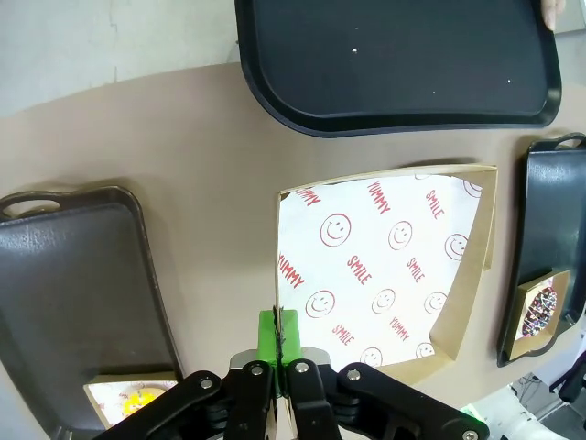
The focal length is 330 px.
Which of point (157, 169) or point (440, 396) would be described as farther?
point (440, 396)

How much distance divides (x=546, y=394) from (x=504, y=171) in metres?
3.003

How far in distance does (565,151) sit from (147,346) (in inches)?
27.48

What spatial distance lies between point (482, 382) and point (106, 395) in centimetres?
63.3

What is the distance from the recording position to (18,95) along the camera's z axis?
264 mm

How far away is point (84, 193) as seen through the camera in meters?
0.286

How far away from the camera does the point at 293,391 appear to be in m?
0.090

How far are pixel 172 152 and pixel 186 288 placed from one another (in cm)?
14.9

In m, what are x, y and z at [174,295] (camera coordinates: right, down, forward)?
(-0.127, 0.078, 0.355)

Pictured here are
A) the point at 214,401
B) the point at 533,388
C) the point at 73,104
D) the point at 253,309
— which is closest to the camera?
the point at 214,401

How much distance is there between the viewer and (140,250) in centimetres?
33.2

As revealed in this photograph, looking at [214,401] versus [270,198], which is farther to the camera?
[270,198]

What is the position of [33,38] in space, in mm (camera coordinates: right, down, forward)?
(-286, -211, 249)

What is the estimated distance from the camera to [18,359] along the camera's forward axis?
333 mm

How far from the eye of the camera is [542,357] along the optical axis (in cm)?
54.8

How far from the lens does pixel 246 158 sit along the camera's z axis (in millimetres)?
332

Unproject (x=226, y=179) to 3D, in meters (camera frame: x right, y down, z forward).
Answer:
(-0.062, -0.049, 0.334)

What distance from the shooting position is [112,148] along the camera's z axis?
0.304 m

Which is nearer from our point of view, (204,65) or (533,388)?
(204,65)

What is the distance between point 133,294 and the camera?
13.48 inches

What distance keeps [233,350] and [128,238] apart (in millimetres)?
183

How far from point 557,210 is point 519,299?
0.173 metres

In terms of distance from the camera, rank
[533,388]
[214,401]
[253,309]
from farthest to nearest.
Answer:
[533,388] > [253,309] > [214,401]
